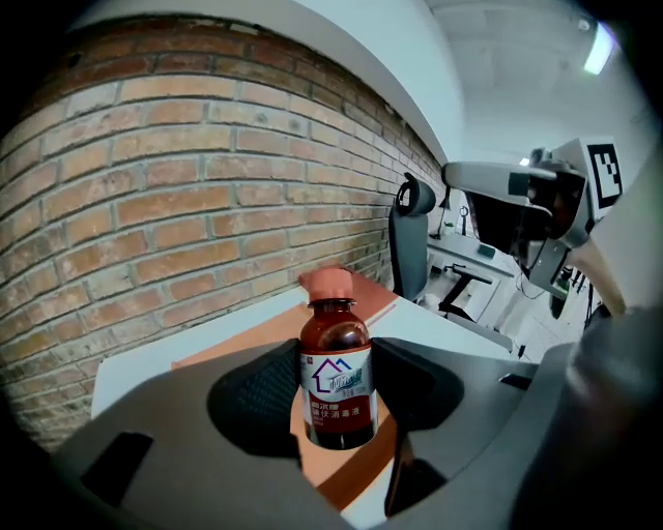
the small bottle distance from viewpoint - 68 mm
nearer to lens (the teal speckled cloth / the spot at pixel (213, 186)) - Teal speckled cloth not found
